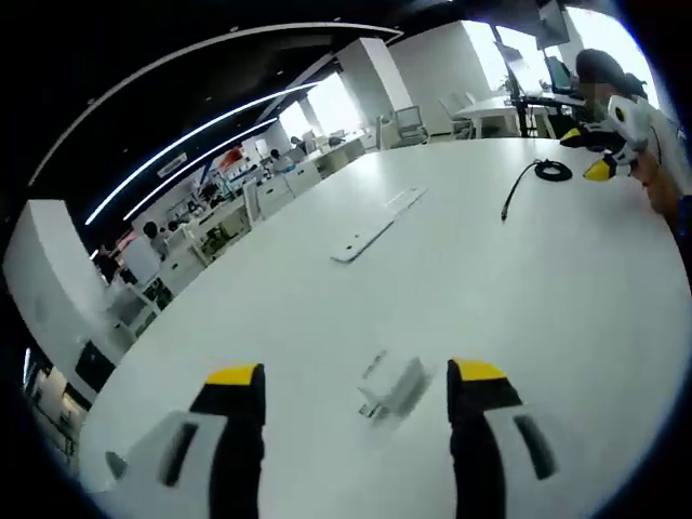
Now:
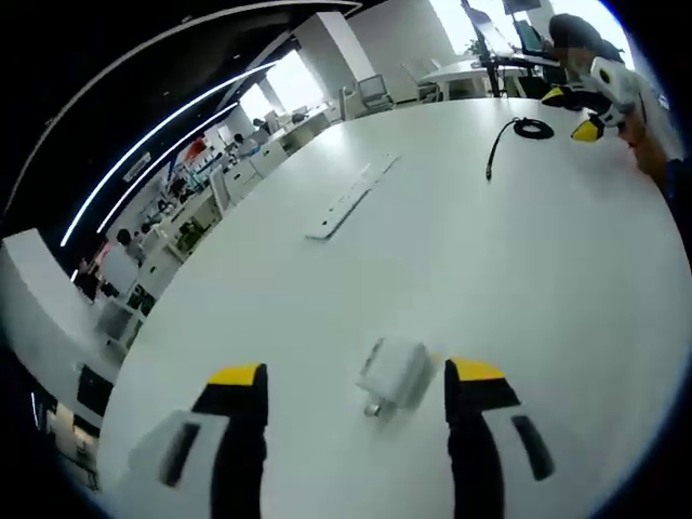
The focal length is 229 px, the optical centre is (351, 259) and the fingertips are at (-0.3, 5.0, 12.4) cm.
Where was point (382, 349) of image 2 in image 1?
[383, 359]
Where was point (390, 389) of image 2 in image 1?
[385, 396]
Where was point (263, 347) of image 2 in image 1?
[271, 349]
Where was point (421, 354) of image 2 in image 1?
[416, 367]
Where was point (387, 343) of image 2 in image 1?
[389, 354]
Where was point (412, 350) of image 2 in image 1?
[407, 364]
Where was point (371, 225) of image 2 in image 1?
[389, 253]
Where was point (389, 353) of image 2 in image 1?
[389, 363]
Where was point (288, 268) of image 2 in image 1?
[309, 283]
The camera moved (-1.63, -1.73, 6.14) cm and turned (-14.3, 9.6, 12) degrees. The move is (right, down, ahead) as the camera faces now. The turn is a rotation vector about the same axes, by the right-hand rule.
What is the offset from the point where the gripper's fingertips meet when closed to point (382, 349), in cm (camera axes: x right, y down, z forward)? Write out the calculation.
Same point in image 1: (383, 359)
Lens distortion: too large to triangulate
Depth by eye ≈ 15.3 cm
Right of the camera ≈ 2.2 cm
Down from the camera ≈ 6.5 cm
From the fingertips = (right, down, depth) − fingertips = (2.2, 6.5, 15.3) − (-0.3, 5.0, 12.4) = (2.5, 1.5, 2.9) cm
Between the fingers? no
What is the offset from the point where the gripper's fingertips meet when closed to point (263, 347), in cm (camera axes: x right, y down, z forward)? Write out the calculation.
Same point in image 1: (271, 349)
Lens distortion: too large to triangulate
Depth by eye ≈ 25.2 cm
Right of the camera ≈ -10.9 cm
Down from the camera ≈ 10.9 cm
From the fingertips = (right, down, depth) − fingertips = (-10.9, 10.9, 25.2) − (-0.3, 5.0, 12.4) = (-10.6, 5.9, 12.8) cm
Between the fingers? no
